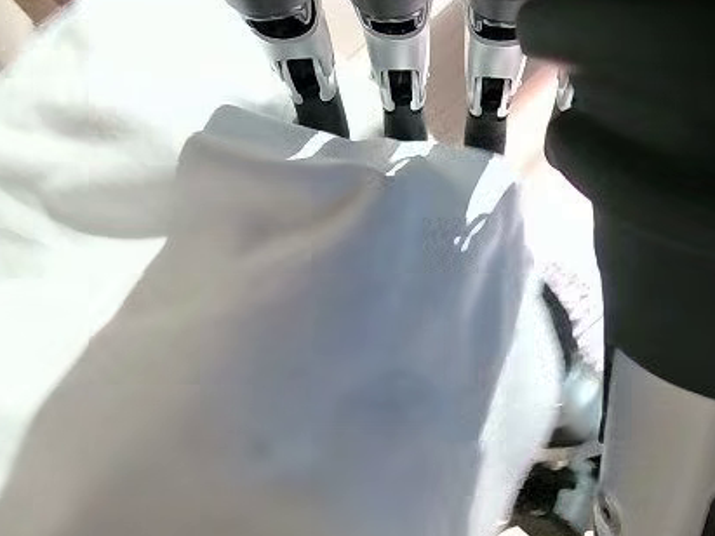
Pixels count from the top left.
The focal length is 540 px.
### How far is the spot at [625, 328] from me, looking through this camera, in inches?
It's about 2.8 inches away.

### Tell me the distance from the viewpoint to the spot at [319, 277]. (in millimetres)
About 171 millimetres from the camera.

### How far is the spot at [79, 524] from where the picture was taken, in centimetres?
Close to 17.8 centimetres.

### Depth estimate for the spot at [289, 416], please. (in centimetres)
The spot at [289, 416] sits about 17.8 centimetres away.

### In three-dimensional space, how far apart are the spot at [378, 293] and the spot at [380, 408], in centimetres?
~3.7 centimetres

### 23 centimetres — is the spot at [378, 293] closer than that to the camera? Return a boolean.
true

